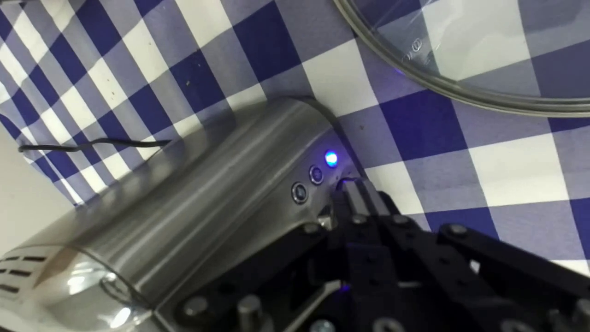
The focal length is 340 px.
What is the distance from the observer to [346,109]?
239 millimetres

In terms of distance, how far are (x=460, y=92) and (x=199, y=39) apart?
19.7 centimetres

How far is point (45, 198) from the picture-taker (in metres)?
0.612

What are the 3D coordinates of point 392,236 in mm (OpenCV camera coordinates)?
(35, 25, 122)

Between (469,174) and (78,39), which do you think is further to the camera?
(78,39)

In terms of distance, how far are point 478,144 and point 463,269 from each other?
0.137 metres

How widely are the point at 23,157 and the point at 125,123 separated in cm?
33.1

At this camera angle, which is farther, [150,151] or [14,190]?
[14,190]

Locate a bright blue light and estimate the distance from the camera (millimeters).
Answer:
[331, 158], 213 millimeters

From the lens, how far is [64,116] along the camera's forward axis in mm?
439

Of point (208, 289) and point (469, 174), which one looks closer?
point (208, 289)

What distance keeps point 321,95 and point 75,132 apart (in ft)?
1.201

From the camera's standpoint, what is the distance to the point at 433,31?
18.9 centimetres

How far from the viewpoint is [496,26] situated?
0.571 ft

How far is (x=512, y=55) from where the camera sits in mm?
176

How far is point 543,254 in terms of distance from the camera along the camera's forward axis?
22.0 centimetres

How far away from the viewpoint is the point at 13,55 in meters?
0.426

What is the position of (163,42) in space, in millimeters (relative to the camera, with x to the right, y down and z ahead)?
(-112, -108, 291)
